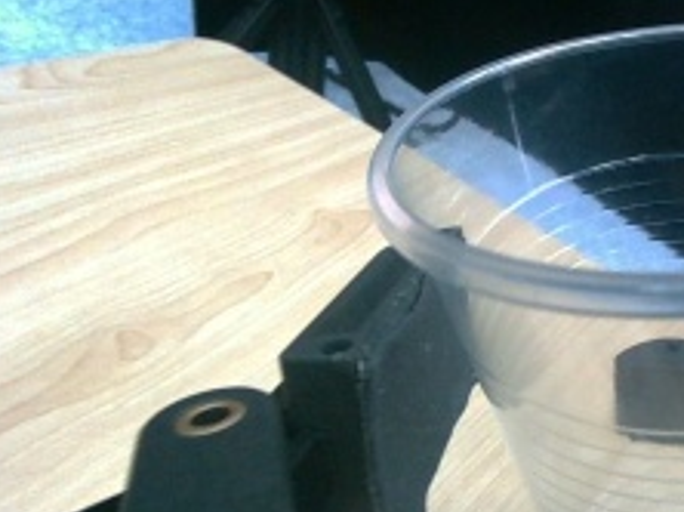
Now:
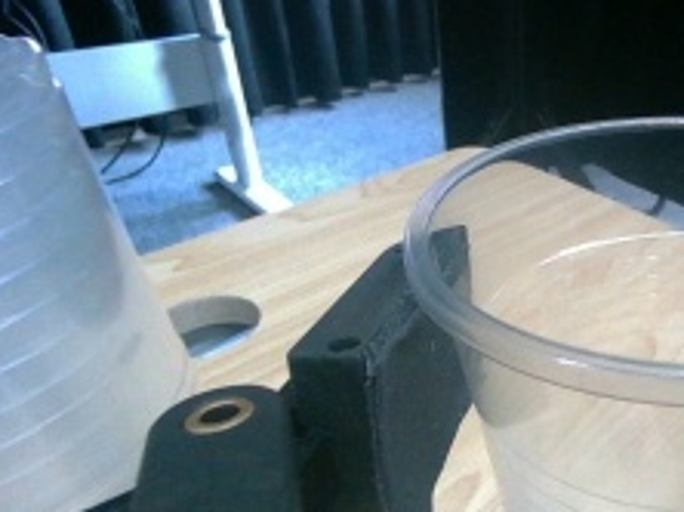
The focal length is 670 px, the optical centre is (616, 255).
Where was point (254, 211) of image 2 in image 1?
out of view
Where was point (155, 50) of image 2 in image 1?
out of view
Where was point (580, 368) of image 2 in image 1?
moved
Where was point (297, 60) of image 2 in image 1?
out of view
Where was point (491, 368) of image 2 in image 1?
on the gripper
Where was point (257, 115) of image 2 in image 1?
out of view
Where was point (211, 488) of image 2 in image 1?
on the gripper
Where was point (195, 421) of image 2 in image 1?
on the gripper
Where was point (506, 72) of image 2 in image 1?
out of view
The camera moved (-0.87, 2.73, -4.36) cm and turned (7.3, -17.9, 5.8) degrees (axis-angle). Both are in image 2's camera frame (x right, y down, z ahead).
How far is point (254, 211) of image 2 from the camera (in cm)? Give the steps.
Match in image 1: out of view, so can't triangulate
Depth by eye ≈ 156.7 cm
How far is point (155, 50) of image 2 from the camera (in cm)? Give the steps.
Match in image 1: out of view, so can't triangulate
Depth by eye ≈ 139.1 cm
